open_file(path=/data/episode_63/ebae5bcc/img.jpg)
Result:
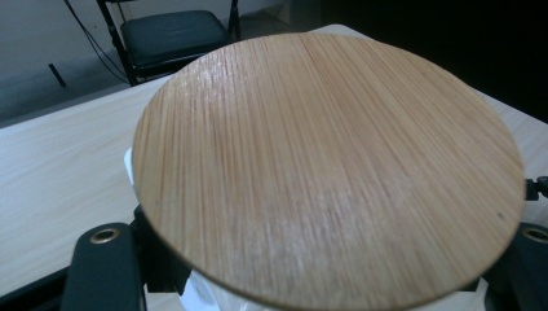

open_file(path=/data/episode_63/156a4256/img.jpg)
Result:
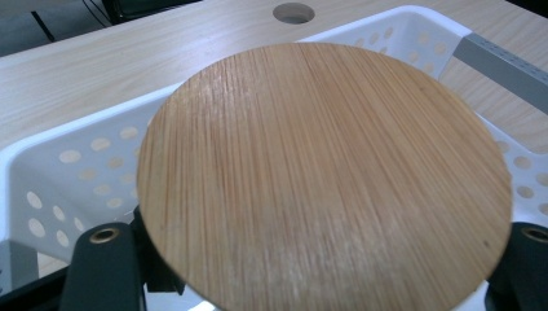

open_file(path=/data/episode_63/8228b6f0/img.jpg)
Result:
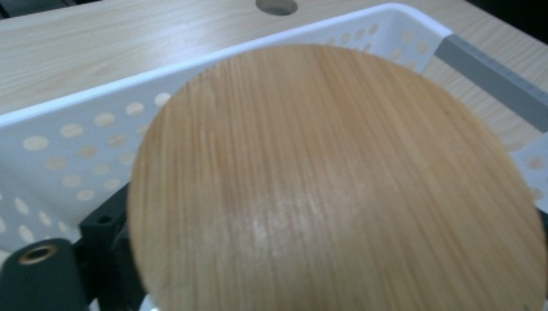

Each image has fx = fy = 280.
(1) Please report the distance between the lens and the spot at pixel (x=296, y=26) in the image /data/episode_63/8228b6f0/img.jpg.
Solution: 0.305 m
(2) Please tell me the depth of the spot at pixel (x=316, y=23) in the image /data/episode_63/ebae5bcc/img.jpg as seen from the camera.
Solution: 1.481 m
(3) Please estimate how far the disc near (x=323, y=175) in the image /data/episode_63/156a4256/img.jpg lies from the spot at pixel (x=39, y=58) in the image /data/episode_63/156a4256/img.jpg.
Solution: 0.353 m
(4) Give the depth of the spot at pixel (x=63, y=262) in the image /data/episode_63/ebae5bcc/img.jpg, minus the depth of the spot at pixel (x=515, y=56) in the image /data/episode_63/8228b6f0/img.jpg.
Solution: -0.057 m
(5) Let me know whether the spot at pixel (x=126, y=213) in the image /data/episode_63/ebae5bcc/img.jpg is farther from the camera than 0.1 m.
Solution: Yes
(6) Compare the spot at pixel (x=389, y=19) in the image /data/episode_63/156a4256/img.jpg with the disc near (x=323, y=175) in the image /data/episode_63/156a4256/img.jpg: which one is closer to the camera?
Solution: The disc near (x=323, y=175) in the image /data/episode_63/156a4256/img.jpg
